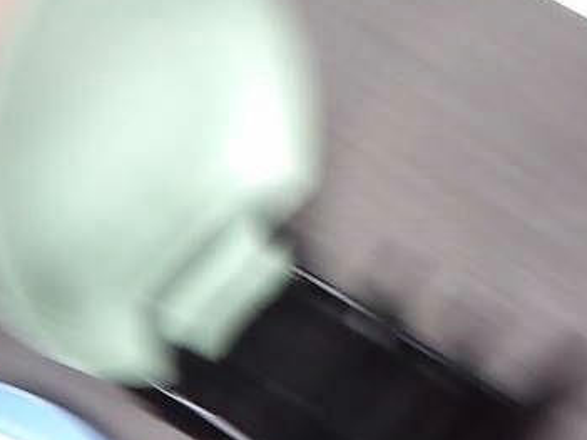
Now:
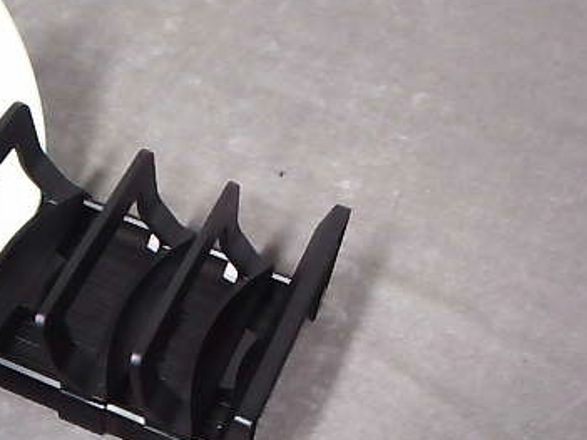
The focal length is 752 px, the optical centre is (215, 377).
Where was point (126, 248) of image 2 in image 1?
[351, 335]
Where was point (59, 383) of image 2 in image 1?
out of view
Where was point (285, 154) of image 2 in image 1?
[506, 272]
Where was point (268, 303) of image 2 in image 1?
[492, 427]
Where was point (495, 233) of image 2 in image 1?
out of view
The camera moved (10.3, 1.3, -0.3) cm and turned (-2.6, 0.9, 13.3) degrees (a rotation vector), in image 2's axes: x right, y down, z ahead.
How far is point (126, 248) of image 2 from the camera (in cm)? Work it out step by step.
In image 1: (351, 335)
Lens distortion: small
Corrected for the turn = (351, 335) rotated by (2.6, -0.9, -13.3) degrees = (322, 272)
Parallax in x = 322 − 126 = 196 px
Pixels from centre = 322 − 215 = 107 px
Depth = (focal length × move right − pixels from centre × move ahead) / parallax = (752 × 10.3 − 107 × (-0.3)) / 196 = (7745.6 − (-32.1)) / 196 = 7777.7 / 196 = 39.7 cm
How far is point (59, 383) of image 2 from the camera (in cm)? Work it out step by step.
In image 1: out of view, so can't triangulate
Estimated depth ≈ 34.9 cm
